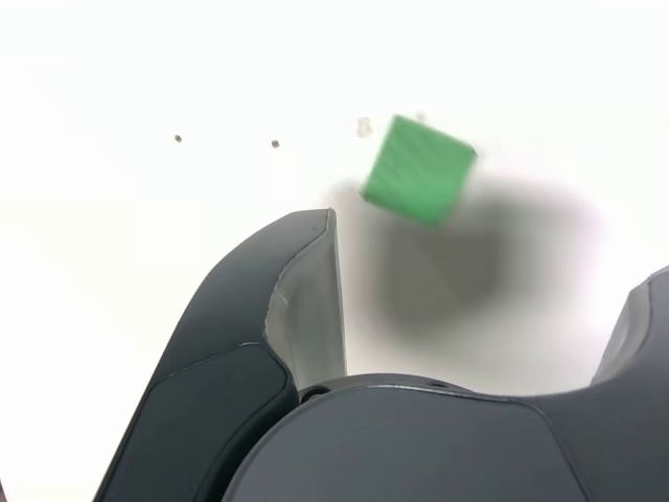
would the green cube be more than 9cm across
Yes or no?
no
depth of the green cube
about 18.4cm
